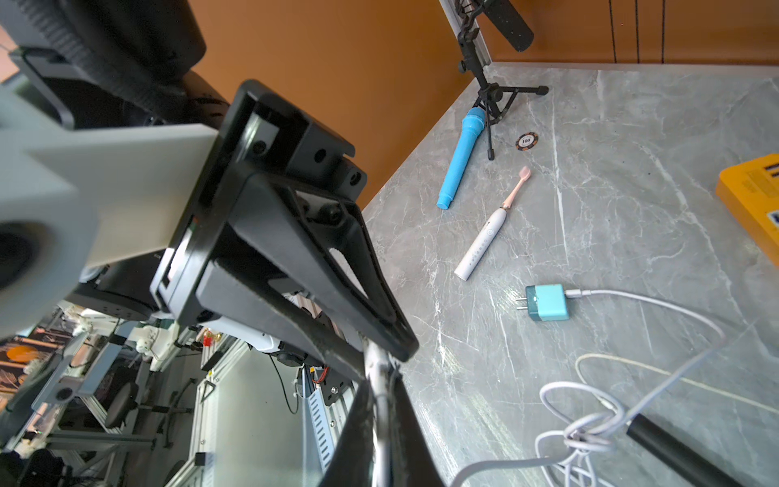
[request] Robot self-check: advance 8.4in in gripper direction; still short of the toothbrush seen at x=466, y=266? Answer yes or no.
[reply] yes
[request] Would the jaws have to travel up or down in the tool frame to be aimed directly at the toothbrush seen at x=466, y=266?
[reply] down
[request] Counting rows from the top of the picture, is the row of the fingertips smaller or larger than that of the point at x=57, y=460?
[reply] smaller
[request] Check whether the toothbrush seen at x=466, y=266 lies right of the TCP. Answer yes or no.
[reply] yes
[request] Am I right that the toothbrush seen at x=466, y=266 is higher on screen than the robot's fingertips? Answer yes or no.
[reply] yes
